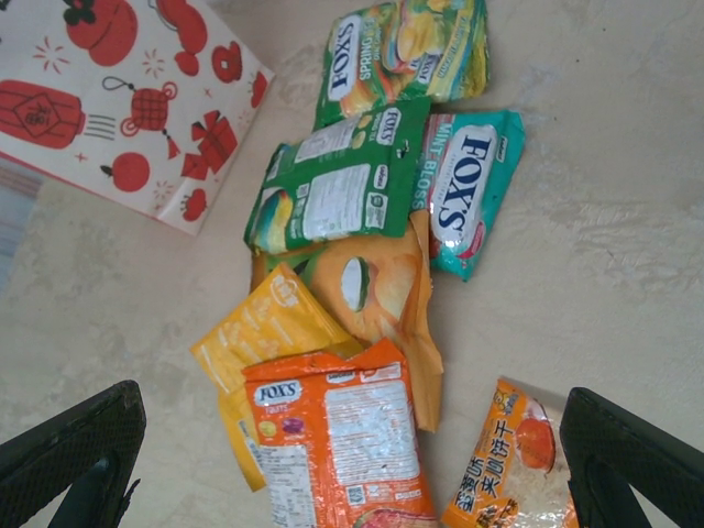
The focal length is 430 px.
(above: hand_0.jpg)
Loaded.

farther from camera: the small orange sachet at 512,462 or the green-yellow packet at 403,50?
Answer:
the green-yellow packet
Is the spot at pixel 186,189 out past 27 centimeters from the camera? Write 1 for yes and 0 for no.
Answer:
1
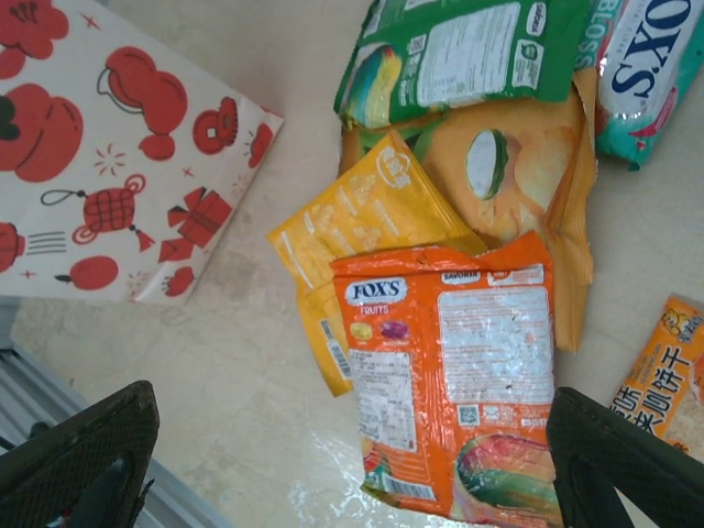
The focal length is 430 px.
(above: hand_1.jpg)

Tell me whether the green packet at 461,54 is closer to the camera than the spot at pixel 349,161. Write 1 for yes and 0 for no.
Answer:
1
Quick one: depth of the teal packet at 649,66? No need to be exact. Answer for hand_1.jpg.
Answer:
22 centimeters
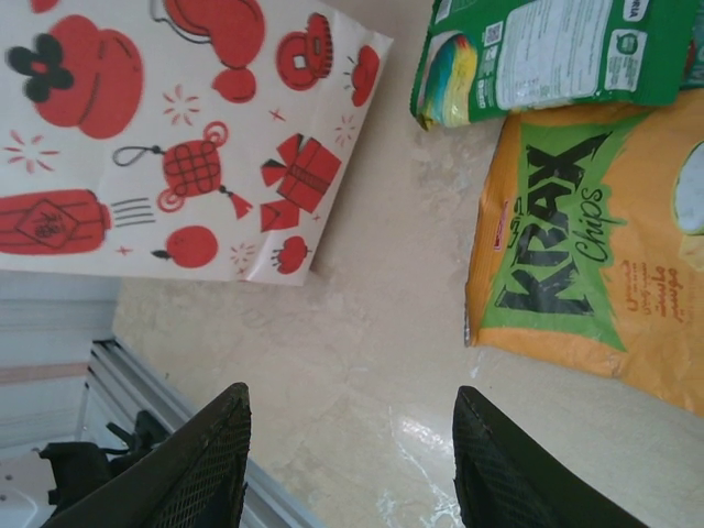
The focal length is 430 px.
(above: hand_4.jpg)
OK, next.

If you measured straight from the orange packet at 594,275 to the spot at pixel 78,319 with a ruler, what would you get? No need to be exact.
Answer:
76 centimeters
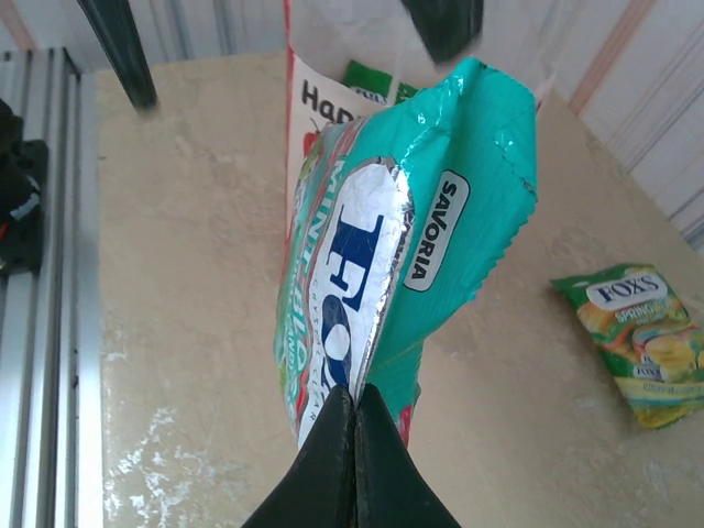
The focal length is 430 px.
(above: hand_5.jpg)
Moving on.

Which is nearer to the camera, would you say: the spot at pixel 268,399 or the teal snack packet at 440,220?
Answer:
the teal snack packet at 440,220
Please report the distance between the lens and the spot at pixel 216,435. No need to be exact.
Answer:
39 centimeters
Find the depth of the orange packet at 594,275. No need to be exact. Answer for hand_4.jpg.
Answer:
22 centimeters
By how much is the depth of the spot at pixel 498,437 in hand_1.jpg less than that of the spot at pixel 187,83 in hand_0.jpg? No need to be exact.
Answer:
18 centimeters
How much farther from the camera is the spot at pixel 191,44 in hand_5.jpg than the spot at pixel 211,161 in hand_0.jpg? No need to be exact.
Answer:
26 centimeters
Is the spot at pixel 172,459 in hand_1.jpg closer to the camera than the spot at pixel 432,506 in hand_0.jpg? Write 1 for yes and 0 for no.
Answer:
0
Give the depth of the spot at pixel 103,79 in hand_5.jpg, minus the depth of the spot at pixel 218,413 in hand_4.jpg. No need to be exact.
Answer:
56 centimeters
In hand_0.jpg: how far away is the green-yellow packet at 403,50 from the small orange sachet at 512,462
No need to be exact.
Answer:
33 centimeters
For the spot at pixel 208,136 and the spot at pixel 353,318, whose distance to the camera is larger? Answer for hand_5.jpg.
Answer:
the spot at pixel 208,136
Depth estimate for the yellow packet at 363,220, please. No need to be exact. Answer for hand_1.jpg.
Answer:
27 centimeters
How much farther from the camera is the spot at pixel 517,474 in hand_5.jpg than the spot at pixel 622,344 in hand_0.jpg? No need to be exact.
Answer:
12 centimeters
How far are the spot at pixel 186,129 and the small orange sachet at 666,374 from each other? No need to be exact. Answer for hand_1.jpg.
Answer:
34 centimeters
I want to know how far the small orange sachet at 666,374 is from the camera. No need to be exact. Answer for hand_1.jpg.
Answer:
22 centimeters
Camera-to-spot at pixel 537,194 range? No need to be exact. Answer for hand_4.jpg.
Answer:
24 centimeters
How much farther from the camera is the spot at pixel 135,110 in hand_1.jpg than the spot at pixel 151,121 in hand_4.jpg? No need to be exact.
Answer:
4 centimeters
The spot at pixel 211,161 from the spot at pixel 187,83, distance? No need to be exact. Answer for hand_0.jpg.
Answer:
8 centimeters
